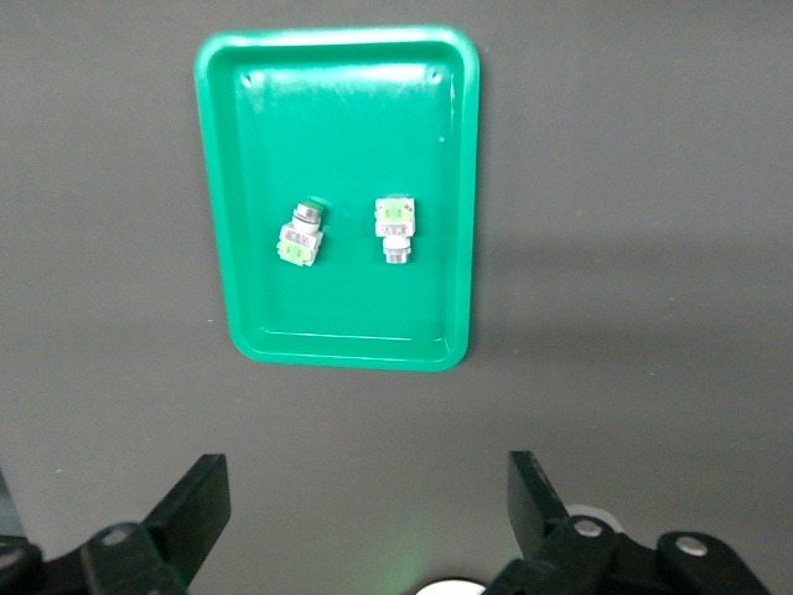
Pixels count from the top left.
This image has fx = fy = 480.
Edge to edge, the green tray seen at column 342, row 118 spans 26cm.
The green tray seen at column 342, row 118 appears at a camera distance of 47cm.
